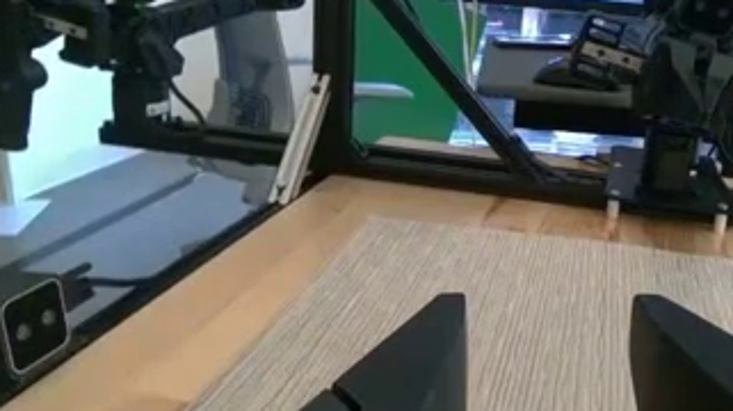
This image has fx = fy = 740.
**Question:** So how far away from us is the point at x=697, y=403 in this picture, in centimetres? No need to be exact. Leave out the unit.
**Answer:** 8

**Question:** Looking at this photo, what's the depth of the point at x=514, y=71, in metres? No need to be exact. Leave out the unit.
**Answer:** 1.14

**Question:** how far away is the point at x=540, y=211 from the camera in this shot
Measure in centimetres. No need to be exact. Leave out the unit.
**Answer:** 73

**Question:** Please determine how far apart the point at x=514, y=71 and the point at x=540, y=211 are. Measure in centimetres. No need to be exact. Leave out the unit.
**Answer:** 47

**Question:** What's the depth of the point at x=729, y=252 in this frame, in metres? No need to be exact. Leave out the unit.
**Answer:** 0.64

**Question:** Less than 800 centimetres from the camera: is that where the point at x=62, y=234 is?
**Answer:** yes

